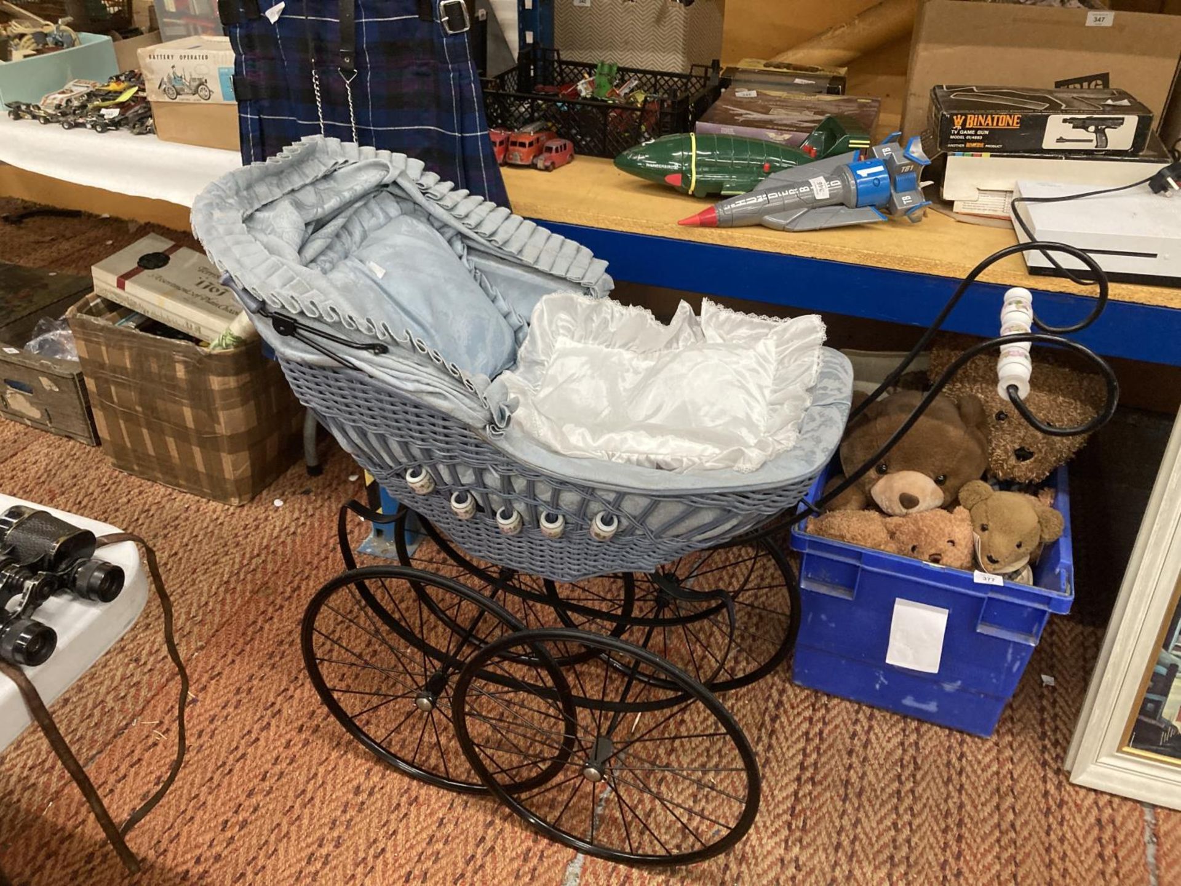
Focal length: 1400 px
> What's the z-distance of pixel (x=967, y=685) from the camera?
Approximately 76.1 in
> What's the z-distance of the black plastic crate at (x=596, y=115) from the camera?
Approximately 87.6 in
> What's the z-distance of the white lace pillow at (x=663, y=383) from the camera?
Approximately 70.3 in
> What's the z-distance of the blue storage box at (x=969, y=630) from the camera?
Approximately 73.7 in
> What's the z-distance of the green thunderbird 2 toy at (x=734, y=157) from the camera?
Approximately 81.0 in
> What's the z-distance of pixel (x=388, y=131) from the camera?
Approximately 80.6 in
